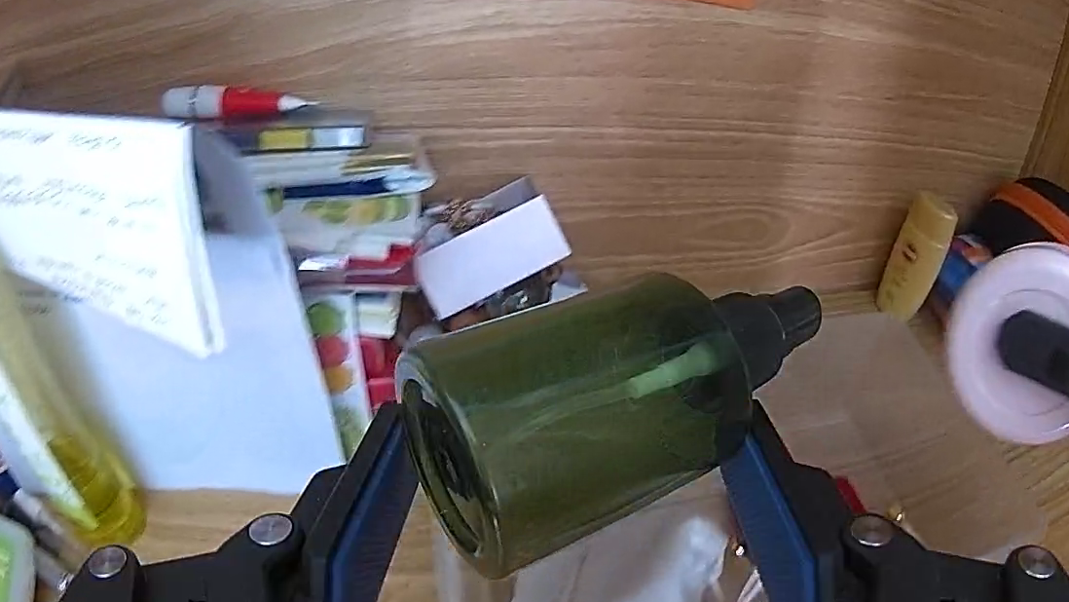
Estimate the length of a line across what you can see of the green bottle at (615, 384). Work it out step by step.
Real size ≈ 3.6 cm
Opposite edges: (573, 299), (669, 491)
Size in the image = √((669 - 573)² + (491 - 299)²) = 215 px
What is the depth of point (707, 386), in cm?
9.7
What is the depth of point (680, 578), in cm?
17.8
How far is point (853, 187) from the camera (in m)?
0.405
